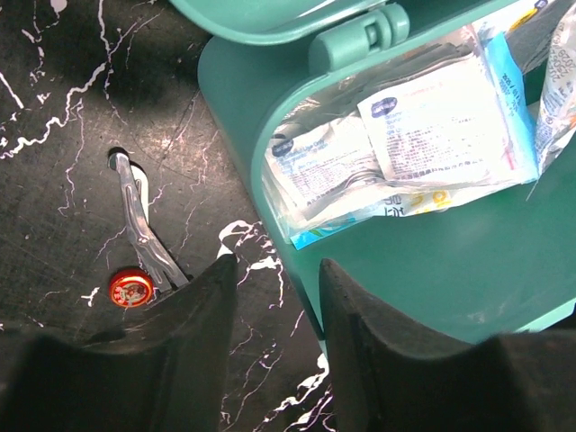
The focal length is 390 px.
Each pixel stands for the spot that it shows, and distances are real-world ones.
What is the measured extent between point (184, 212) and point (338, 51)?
172 mm

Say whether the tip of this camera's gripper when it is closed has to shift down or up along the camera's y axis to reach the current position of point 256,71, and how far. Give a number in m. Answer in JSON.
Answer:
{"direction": "up", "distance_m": 0.059}

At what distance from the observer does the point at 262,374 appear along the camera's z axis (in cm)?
34.1

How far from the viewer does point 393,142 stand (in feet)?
0.534

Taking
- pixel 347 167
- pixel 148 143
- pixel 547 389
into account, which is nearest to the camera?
pixel 547 389

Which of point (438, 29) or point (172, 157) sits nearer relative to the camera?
point (438, 29)

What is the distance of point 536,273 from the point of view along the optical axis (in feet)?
0.673

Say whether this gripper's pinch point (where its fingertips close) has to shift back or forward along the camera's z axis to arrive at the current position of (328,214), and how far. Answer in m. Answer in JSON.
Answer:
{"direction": "forward", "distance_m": 0.036}

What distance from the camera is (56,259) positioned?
220mm

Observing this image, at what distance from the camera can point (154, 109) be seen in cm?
19.7

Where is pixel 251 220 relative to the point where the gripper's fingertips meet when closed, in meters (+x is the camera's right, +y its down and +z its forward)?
(-0.019, -0.016, 0.104)

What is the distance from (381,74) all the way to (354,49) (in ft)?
0.248

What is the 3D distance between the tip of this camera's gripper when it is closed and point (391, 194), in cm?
7.6

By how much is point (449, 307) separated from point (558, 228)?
3.21 inches

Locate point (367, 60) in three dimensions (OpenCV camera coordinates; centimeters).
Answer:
(1.8, -3.4, 8.6)

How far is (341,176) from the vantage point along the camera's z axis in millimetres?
175

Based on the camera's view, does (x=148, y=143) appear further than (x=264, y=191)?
Yes

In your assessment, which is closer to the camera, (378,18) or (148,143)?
(378,18)

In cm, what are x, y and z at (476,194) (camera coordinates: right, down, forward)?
(9.4, -1.1, 19.6)

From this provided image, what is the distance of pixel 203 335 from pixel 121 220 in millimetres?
157

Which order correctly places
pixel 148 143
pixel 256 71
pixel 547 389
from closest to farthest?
pixel 547 389, pixel 256 71, pixel 148 143

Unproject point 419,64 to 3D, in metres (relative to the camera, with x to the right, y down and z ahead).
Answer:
(0.049, -0.057, 0.146)

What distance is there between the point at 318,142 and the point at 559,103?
10.7cm

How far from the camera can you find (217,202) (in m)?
0.238

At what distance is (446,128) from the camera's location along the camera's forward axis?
15.5 cm

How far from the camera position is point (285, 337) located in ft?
1.066

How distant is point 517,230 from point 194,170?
0.190 metres
